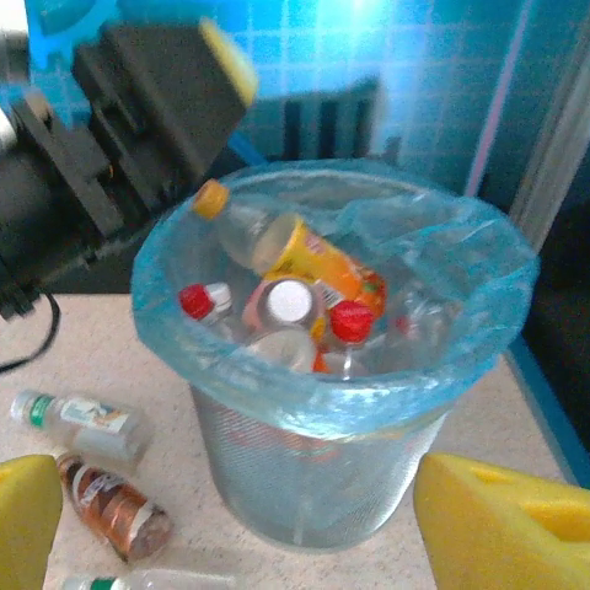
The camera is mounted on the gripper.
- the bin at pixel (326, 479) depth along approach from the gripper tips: 19.0 centimeters
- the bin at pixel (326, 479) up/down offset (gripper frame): Down: 20.3 centimeters
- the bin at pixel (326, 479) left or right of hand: Right
